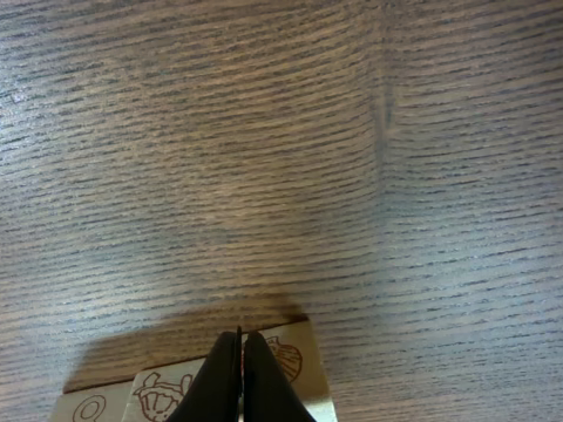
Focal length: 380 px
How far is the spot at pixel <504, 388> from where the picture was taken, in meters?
0.139
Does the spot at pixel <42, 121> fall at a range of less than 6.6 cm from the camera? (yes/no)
no
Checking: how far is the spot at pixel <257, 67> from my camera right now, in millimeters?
88
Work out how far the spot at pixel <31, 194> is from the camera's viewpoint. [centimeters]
9.4
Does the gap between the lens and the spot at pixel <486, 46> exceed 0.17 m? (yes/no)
no
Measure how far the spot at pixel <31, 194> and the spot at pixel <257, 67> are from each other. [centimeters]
6.7
